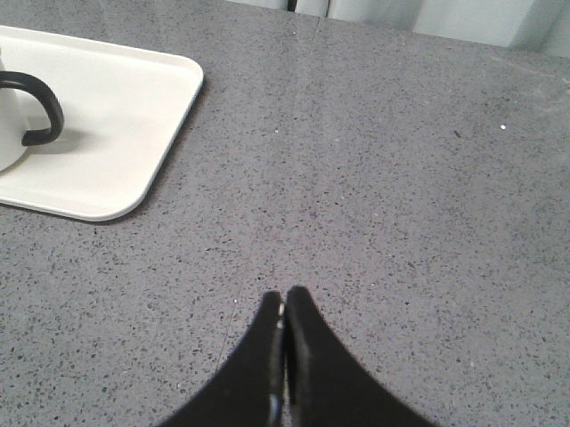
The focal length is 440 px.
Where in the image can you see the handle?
(36, 110)

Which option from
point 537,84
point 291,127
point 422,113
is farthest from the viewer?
point 537,84

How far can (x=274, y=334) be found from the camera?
3.48 inches

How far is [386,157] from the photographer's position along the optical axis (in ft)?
1.345

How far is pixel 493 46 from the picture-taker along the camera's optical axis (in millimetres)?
554

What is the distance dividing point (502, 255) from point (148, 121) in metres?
0.328

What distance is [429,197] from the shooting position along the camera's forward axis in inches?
15.07

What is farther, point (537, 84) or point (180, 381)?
point (537, 84)

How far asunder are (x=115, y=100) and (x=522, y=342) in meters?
0.401

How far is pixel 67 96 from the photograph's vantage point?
16.81 inches

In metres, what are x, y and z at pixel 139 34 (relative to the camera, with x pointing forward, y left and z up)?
(0.509, 0.165, 0.195)

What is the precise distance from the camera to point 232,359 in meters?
0.080

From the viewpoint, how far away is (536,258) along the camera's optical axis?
1.146 feet

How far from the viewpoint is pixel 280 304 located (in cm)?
10.4

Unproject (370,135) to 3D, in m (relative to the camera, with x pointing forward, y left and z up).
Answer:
(0.429, -0.087, 0.066)

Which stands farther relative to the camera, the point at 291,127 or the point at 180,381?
the point at 291,127

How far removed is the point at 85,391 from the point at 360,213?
0.232m

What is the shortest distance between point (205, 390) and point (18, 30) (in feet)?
1.748
